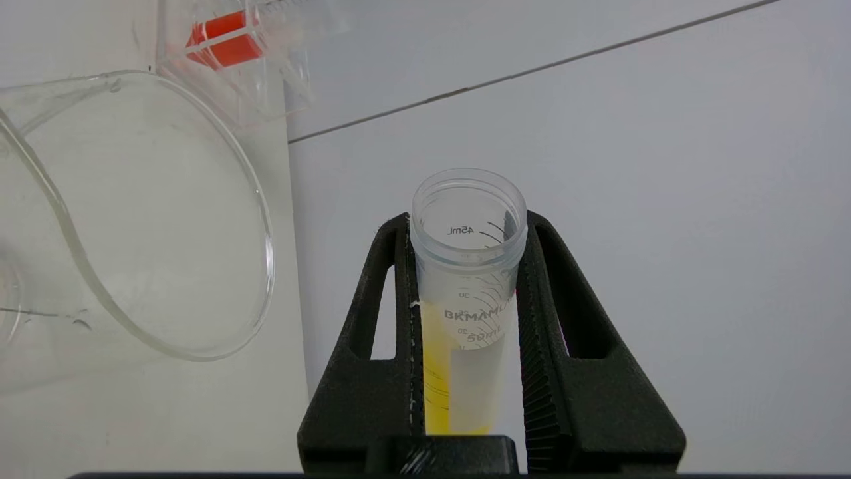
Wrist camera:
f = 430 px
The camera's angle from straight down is 82°.
